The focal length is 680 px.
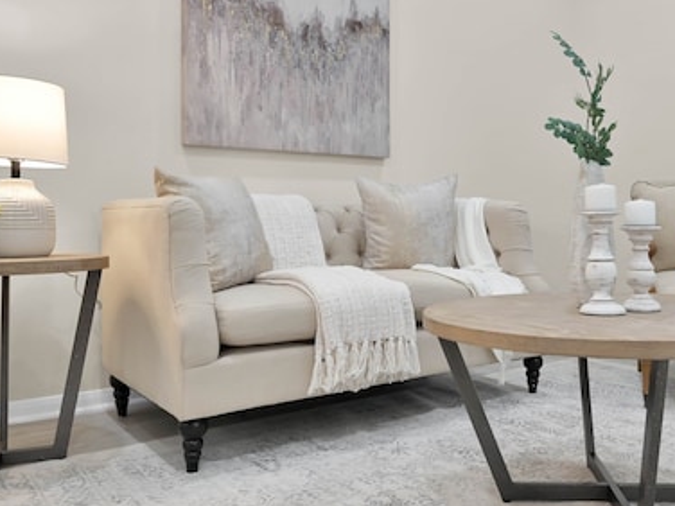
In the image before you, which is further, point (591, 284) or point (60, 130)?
point (60, 130)

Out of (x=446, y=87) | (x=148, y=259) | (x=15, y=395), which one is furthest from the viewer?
(x=446, y=87)

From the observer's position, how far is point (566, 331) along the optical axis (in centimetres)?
132

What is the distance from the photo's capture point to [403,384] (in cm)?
290

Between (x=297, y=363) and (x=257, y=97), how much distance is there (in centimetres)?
132

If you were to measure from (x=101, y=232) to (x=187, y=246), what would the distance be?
758mm

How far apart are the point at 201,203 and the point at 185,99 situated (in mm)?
698

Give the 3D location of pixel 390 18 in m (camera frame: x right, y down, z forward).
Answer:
(0.27, -1.19, 3.38)

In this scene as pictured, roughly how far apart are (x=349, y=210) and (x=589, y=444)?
154cm

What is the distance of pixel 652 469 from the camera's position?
1.35 metres

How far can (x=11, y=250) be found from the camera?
2037mm

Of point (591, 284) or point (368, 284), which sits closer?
point (591, 284)

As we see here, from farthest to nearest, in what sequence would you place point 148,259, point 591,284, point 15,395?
point 15,395, point 148,259, point 591,284

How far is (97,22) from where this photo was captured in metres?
2.68

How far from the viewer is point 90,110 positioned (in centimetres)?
268

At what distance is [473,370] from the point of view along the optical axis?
3017mm

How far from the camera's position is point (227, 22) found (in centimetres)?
288

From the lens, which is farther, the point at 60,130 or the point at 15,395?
the point at 15,395

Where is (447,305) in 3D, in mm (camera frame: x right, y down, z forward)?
(286, 135, 1739)

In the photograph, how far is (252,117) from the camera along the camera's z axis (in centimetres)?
297

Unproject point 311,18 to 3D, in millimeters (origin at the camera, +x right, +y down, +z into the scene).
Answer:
(-117, -1079, 3096)

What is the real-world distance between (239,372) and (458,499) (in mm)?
746

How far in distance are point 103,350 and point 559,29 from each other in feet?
10.4
